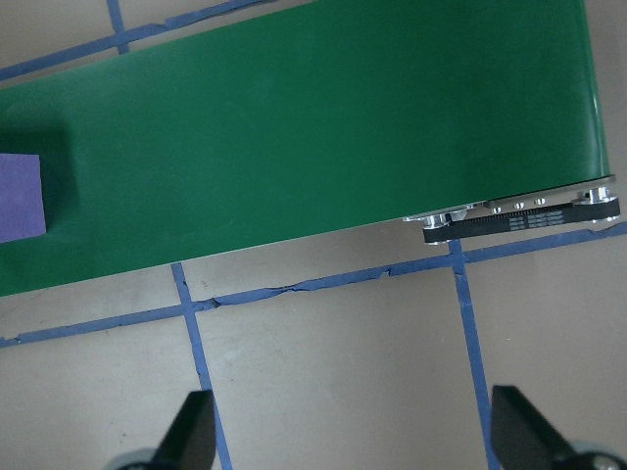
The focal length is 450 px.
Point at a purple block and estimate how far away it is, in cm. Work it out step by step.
Location: (23, 220)
Edge pixels: (23, 155), (23, 238)
Apparent size = 238 - 155 = 83 px
True size: about 6.0 cm
Depth = focal length * true size / apparent size = 450 * 6.0 / 83 = 32.5 cm
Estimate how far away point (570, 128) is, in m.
0.280
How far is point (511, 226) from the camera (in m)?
0.305
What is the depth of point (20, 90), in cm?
32.2
